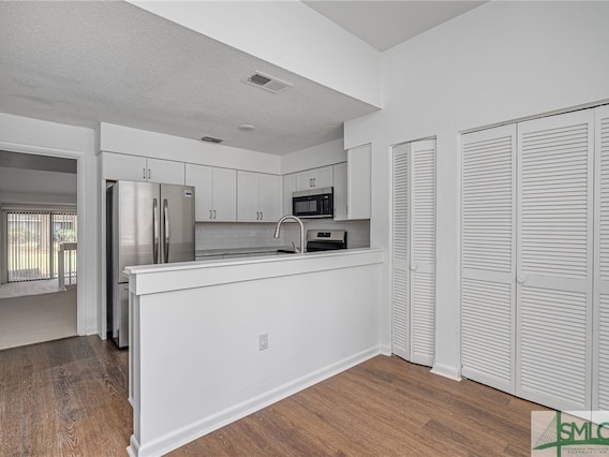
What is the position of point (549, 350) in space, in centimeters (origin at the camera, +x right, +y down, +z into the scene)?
(167, 83, 227)

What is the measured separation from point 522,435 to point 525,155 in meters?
1.81

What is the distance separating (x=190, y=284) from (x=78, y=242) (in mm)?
2633

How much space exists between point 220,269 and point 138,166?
251cm

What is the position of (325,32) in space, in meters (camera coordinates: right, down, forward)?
(0.17, -1.60, 2.67)

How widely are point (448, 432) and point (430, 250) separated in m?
1.41

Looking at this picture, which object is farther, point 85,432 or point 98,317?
point 98,317

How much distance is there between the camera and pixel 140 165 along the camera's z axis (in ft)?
12.7

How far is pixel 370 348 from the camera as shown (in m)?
3.13

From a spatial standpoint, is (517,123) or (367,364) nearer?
(517,123)

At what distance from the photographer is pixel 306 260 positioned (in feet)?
8.33

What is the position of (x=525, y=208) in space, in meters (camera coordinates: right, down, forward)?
(1.58, -0.14, 2.37)

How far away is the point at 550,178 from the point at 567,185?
0.35 ft

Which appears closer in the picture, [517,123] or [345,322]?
[517,123]

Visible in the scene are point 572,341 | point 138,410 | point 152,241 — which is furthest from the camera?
point 152,241

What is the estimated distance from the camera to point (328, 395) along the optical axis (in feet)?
7.88

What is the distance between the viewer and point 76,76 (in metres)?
2.44

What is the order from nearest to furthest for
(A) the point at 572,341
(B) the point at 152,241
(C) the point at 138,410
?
(C) the point at 138,410 → (A) the point at 572,341 → (B) the point at 152,241

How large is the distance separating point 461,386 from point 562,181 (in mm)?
1642

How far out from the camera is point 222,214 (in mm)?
4644

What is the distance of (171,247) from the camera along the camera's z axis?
368 cm

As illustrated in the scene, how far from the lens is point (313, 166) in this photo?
15.5ft

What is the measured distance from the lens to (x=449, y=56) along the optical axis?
2.72 meters
